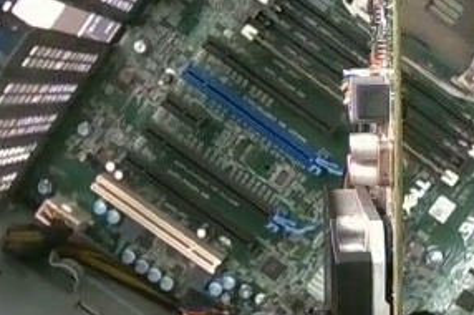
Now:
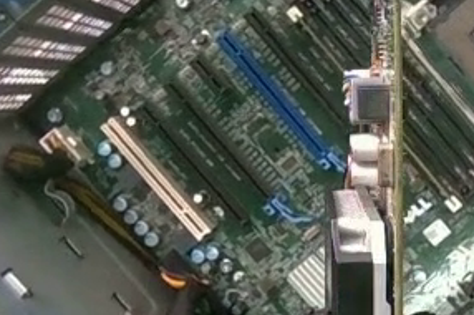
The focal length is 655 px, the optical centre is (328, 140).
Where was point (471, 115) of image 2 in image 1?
[447, 86]
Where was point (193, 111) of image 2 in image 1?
[176, 150]
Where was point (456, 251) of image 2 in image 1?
[466, 222]
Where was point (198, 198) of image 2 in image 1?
[201, 232]
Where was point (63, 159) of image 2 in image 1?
[62, 228]
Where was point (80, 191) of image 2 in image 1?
[85, 254]
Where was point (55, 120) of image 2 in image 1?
[46, 191]
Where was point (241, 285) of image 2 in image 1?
[265, 307]
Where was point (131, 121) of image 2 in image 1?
[119, 175]
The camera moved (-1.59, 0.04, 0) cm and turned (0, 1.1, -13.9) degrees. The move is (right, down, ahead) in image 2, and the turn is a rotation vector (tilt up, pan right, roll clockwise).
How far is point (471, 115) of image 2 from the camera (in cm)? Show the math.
In image 1: (447, 86)
Lens distortion: small
Corrected for the turn = (447, 86) rotated by (0, -1.1, 13.9) degrees = (444, 115)
Disparity in x = 444 - 471 = -27 px
Pixels from centre = 444 - 328 = 116 px
Depth = (focal length · move right - pixels from centre · move ahead) / disparity = (655 · (-1.59) - 116 · 0) / (-27) = (-1041.45 - 0) / (-27) = -1041.45 / (-27) = 38.6 cm
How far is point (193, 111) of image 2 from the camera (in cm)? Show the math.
In image 1: (176, 150)
Lens distortion: small
Corrected for the turn = (176, 150) rotated by (0, -1.1, 13.9) degrees = (165, 112)
Disparity in x = 165 - 193 = -28 px
Pixels from centre = 165 - 328 = -163 px
Depth = (focal length · move right - pixels from centre · move ahead) / disparity = (655 · (-1.59) - (-163) · 0) / (-28) = (-1041.45 - 0) / (-28) = -1041.45 / (-28) = 37.2 cm
